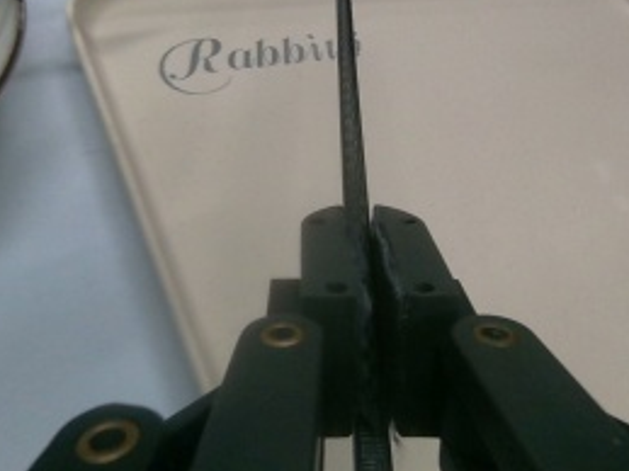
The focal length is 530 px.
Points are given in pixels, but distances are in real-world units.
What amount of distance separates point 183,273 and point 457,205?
0.115 meters

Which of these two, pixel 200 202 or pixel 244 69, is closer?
pixel 200 202

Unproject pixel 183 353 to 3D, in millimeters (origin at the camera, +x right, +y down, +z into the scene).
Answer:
(-39, 35, 157)

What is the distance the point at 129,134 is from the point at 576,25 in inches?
11.29

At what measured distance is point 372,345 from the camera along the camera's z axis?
86 mm

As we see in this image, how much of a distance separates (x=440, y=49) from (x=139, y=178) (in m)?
0.173

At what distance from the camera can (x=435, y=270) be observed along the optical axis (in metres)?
0.083

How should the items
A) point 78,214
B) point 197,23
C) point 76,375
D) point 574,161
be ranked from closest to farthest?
point 76,375
point 78,214
point 197,23
point 574,161

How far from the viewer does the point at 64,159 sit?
0.178m

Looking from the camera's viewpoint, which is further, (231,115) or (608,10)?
(608,10)

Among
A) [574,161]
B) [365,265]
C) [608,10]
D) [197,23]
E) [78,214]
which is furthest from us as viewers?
[608,10]

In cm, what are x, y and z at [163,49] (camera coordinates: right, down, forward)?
(-6.2, -7.7, 21.4)

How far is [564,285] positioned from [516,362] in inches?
6.47

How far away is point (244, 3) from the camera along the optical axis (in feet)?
0.800

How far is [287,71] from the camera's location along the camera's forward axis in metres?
0.229

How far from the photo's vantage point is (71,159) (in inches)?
7.03

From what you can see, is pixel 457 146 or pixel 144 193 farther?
pixel 457 146

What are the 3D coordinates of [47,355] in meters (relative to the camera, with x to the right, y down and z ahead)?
(-0.074, 0.033, 0.145)

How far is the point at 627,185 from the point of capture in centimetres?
25.9

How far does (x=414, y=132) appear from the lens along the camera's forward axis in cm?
23.2

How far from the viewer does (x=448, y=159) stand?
9.08 inches
